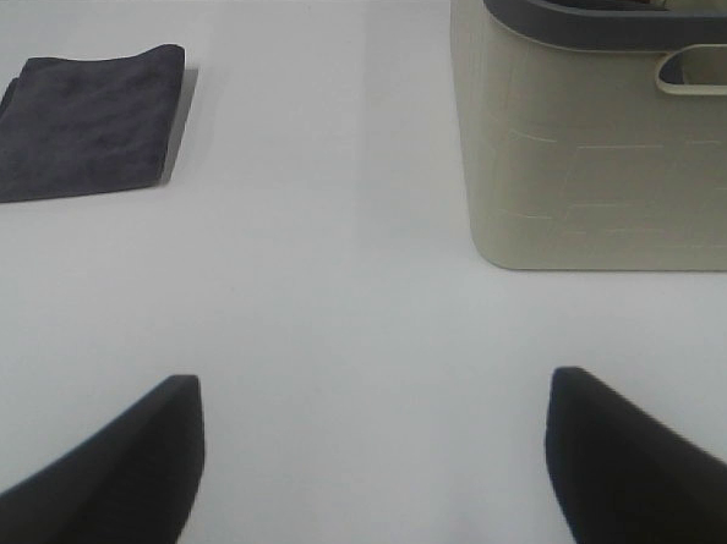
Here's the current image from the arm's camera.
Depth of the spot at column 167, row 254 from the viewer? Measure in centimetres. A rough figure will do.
46 cm or so.

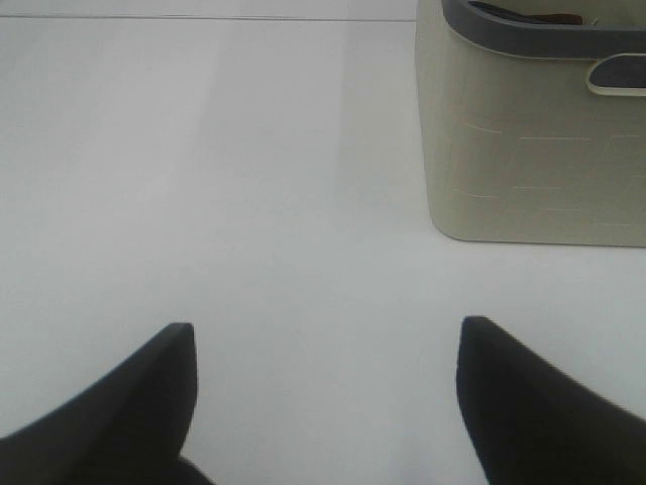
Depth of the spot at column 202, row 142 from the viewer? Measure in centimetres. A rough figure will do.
54 cm or so.

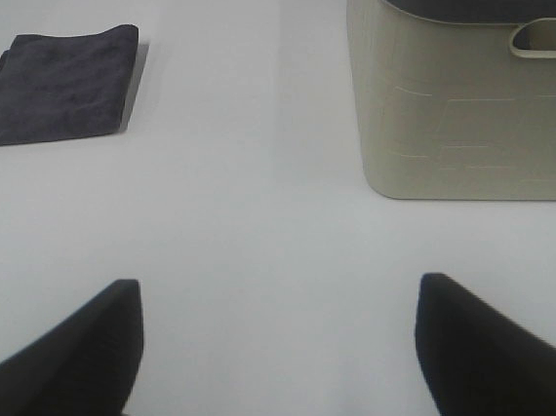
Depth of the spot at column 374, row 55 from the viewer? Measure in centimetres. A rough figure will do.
37 cm or so.

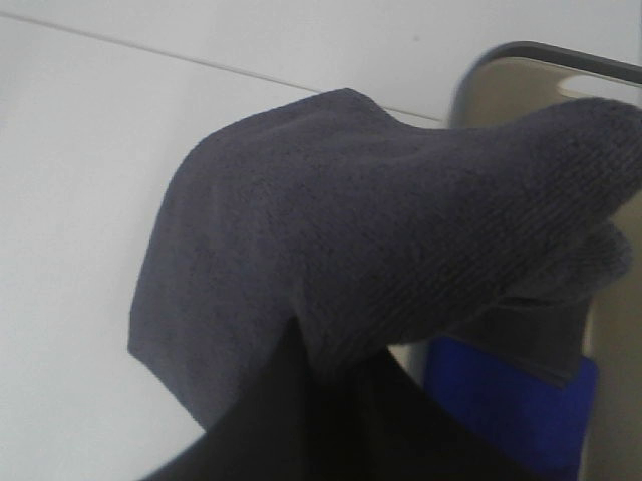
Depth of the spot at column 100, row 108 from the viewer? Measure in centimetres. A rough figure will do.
52 cm or so.

